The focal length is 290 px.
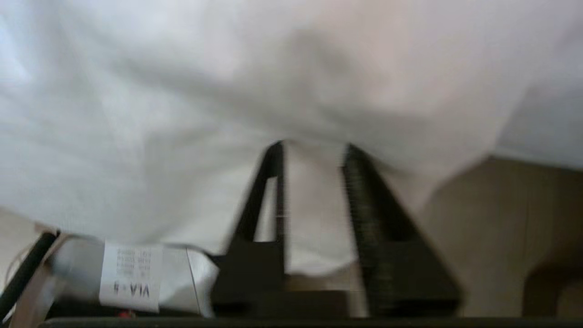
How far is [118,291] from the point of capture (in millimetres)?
488

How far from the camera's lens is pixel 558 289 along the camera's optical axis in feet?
1.785

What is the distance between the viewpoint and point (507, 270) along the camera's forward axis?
2.041 feet

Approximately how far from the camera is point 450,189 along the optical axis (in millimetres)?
628

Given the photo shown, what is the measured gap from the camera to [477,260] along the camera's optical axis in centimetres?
63.0

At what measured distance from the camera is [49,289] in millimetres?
498

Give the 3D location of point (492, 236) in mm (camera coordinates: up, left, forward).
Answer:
(-151, -423, 620)

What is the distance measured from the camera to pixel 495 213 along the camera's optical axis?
0.616 metres

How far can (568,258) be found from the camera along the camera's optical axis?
597 mm

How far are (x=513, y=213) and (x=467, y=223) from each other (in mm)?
94

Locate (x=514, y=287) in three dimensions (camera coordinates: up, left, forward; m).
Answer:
(-0.262, -0.473, 0.623)

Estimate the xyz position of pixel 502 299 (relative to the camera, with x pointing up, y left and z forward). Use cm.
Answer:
(-28.9, -45.2, 63.0)

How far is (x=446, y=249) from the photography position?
0.629 metres
